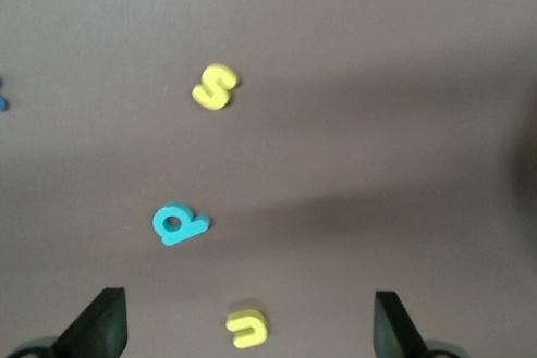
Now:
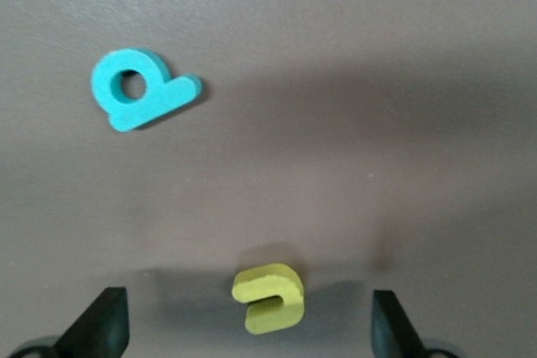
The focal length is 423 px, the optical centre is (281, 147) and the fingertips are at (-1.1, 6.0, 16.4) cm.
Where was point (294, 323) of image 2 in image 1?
[262, 341]
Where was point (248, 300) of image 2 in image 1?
[235, 330]
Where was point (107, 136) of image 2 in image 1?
[159, 245]
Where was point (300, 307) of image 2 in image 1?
[265, 333]
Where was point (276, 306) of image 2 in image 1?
[251, 333]
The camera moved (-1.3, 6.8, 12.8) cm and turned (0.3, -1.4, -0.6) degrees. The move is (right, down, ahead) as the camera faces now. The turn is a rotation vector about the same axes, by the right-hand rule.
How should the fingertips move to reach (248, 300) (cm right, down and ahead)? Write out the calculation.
Match in image 1: (235, 330)
Lens distortion: small
Without the rotation = (235, 330) rotated by (-0.3, 1.4, 0.6) degrees = (243, 332)
Shift in y = 332 - 300 = 32 px
Pixels from centre = 332 - 147 = 185 px
Depth = (focal length * move down - pixels from centre * move ahead) / shift = (423 * 6.8 - 185 * 12.8) / 32 = (2876.4 - 2368) / 32 = 508.4 / 32 = 15.9 cm
Right of the camera = (x - centre x) * depth / focal length = (248 - 281) * 15.9 / 423 = -1.2 cm
Down from the camera = (y - centre y) * depth / focal length = (300 - 147) * 15.9 / 423 = 5.8 cm
Offset = (right, down, depth) - fingertips = (-1.2, 5.8, 15.9) - (-1.1, 6.0, 16.4) = (-0.1, -0.2, -0.5) cm
Would closing now pinch that exact spot? yes
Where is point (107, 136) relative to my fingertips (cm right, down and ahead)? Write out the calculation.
Match in image 1: (159, 245)
Lens distortion: small
Without the rotation = (159, 245) rotated by (-0.3, 1.4, 0.6) degrees = (169, 245)
Shift in y = 245 - 136 = 109 px
Pixels from centre = 245 - 147 = 98 px
Depth = (focal length * move down - pixels from centre * move ahead) / shift = (423 * 6.8 - 98 * 12.8) / 109 = (2876.4 - 1254.4) / 109 = 1622 / 109 = 14.9 cm
Right of the camera = (x - centre x) * depth / focal length = (107 - 281) * 14.9 / 423 = -6.1 cm
Down from the camera = (y - centre y) * depth / focal length = (136 - 147) * 14.9 / 423 = -0.4 cm
Offset = (right, down, depth) - fingertips = (-6.1, -0.4, 14.9) - (-1.1, 6.0, 16.4) = (-5.0, -6.4, -1.5) cm
Would closing now pinch that exact spot? no
